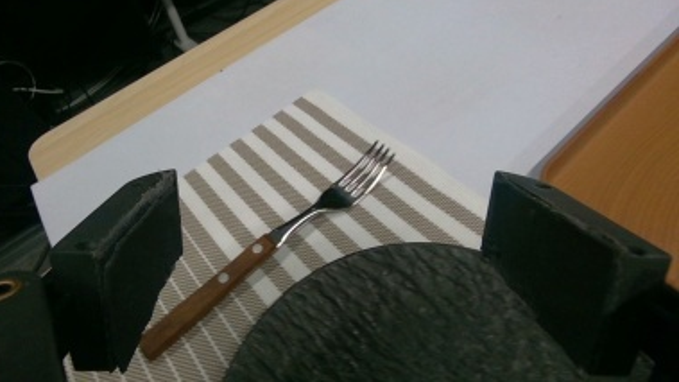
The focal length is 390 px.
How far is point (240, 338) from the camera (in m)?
0.227
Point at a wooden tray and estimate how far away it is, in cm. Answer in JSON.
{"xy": [613, 167], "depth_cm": 25.3}
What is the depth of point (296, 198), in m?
0.285
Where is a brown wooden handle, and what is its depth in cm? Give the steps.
Position in the image: (163, 334)
Opposite edges: (142, 352), (273, 243)
Size in the image = √((273 - 142)² + (352 - 243)²) = 170 px
Actual size ≈ 9.9 cm
Distance = focal length · actual size / size in the image = 390 · 9.9 / 170 = 22.7 cm
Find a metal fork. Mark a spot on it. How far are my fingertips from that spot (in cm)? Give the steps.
Where the fingertips would meet: pixel (332, 192), depth ≈ 11.4 cm
Metal fork: pixel (353, 187), depth ≈ 28.2 cm
Forward = object depth - fingertip depth = 28.2 - 11.4 = 16.8 cm
Right of the fingertips ≈ 3.0 cm
Down from the fingertips ≈ 0.7 cm
Distance = √(forward² + right² + down²) = √(16.8² + 3.0² + 0.7²) = 17.1 cm
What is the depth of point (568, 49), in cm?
33.4
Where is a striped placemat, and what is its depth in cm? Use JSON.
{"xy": [264, 180], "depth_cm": 30.1}
